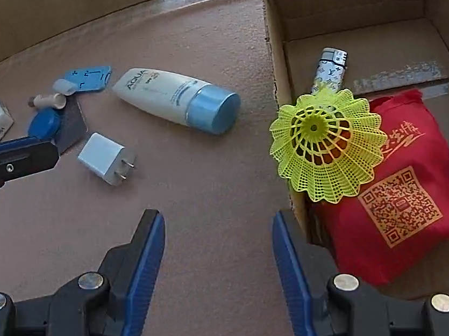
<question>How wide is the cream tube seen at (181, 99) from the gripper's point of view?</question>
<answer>~43 mm</answer>
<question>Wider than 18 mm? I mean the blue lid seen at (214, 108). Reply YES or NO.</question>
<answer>YES</answer>
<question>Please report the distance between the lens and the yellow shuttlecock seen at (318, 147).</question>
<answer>~206 mm</answer>
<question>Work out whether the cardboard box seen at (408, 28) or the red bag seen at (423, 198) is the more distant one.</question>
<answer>the cardboard box</answer>
